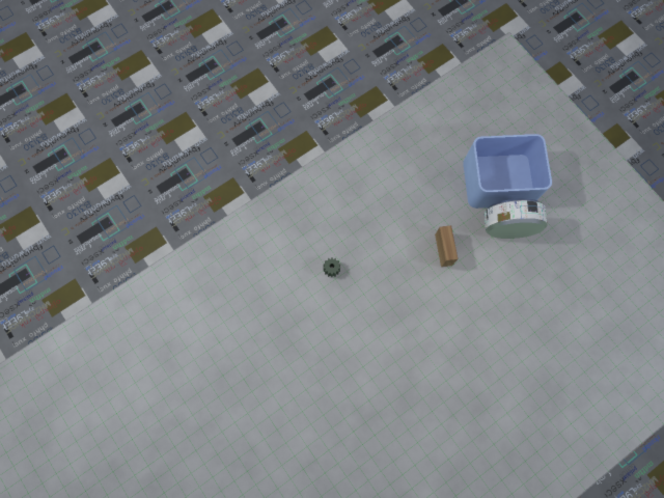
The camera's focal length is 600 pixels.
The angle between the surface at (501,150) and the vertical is 1 degree.
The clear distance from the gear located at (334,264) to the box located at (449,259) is 14.8 centimetres.
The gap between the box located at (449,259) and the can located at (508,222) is 4.9 centimetres.
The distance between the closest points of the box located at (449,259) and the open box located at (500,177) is 5.9 centimetres.
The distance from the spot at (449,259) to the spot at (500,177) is 17.3 centimetres.
